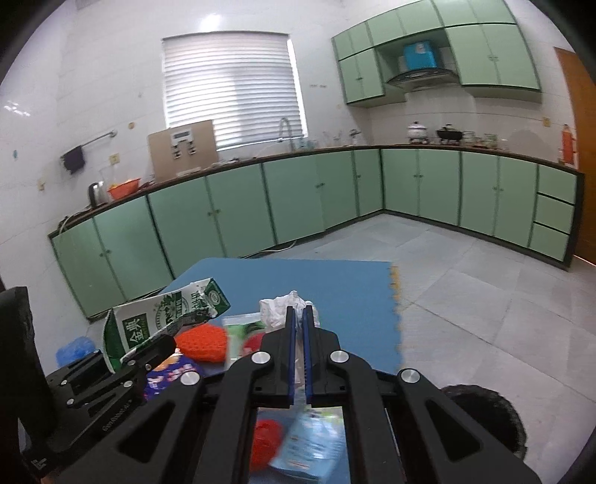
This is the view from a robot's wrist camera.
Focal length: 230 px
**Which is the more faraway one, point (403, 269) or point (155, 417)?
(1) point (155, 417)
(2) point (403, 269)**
(2)

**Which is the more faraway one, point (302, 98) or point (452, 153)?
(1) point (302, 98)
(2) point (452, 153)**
(1)

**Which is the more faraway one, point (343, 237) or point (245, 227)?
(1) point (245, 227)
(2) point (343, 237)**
(2)

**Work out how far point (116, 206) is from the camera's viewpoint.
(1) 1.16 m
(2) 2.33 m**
(1)

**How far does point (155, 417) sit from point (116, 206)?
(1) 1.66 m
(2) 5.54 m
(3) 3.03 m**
(1)

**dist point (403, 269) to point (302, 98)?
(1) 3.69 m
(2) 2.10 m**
(2)

